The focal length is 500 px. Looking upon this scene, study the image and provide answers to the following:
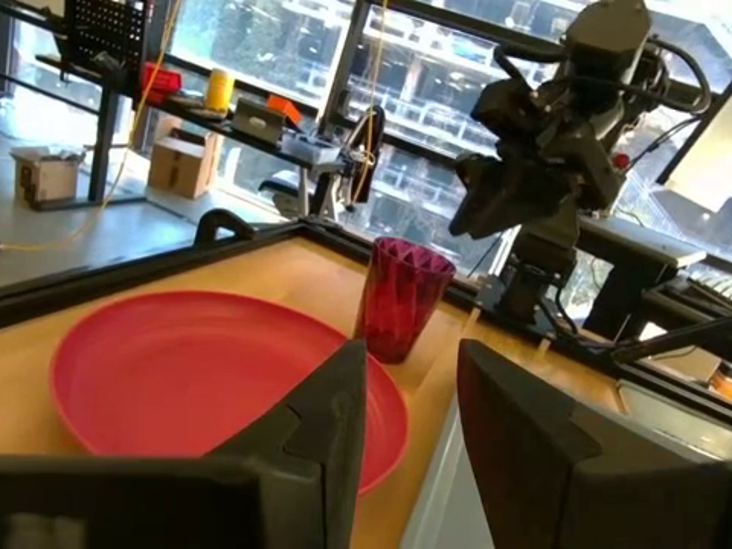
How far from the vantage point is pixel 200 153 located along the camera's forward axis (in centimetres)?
329.6

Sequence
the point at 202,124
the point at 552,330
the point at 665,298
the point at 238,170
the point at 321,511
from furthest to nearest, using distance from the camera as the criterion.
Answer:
the point at 238,170 > the point at 202,124 > the point at 665,298 > the point at 552,330 > the point at 321,511

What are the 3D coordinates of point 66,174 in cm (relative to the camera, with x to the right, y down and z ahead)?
(-175.3, -58.4, 285.8)

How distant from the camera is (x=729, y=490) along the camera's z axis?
0.034 meters

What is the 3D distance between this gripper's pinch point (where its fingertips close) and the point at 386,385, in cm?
30.9

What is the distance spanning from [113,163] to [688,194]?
11.029 feet

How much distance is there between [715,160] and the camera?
0.979 m

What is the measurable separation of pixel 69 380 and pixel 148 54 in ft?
8.358

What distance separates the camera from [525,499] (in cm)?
6.9

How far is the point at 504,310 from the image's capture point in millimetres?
719

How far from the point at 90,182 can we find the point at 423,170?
2055 millimetres

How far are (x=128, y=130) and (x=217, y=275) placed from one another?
322.9 cm

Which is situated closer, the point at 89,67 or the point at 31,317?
the point at 31,317

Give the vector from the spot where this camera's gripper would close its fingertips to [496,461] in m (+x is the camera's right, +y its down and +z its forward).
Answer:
(0.012, 0.011, -0.029)

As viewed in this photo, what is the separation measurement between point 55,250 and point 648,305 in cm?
250.2

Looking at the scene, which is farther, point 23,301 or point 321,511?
point 23,301

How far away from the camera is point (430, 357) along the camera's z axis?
544 millimetres

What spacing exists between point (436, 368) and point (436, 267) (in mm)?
108

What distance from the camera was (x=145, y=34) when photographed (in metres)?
2.343

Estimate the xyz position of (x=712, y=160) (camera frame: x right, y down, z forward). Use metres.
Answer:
(0.685, -0.224, 0.971)

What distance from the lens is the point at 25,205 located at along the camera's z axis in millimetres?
2721

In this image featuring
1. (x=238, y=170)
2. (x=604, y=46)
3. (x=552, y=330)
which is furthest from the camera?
(x=238, y=170)

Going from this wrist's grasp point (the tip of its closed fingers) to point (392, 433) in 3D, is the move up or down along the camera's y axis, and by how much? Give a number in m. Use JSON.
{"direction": "down", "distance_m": 0.098}

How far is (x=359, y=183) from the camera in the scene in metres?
2.650

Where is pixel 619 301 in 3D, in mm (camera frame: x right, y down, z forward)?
(562, 59, 1090)

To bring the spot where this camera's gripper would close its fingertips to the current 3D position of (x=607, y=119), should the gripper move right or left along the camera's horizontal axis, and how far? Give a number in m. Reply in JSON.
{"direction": "right", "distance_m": 0.218}
